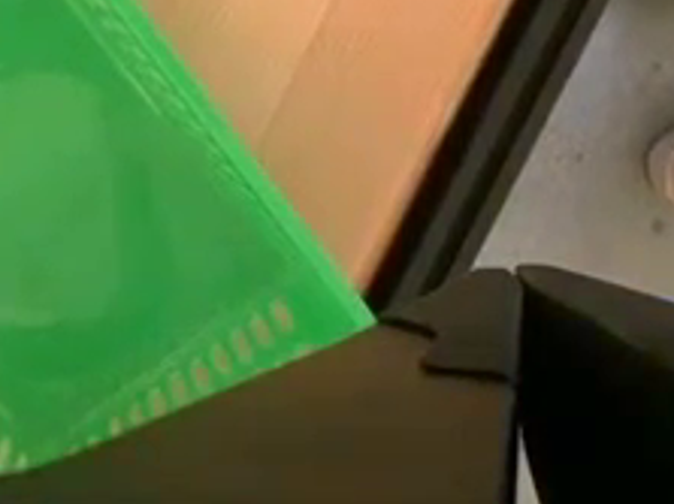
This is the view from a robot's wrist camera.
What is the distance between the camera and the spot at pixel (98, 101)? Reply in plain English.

In camera coordinates, the spot at pixel (98, 101) has a depth of 27.4 centimetres.

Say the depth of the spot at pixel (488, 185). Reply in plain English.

The estimated depth of the spot at pixel (488, 185) from the camera is 31.5 centimetres.

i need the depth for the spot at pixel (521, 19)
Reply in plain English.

The distance from the camera to the spot at pixel (521, 19) comes out to 30.2 centimetres.

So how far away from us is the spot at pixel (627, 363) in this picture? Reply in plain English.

The depth at the spot at pixel (627, 363) is 7.3 centimetres.

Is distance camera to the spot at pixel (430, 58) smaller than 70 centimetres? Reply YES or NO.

YES.

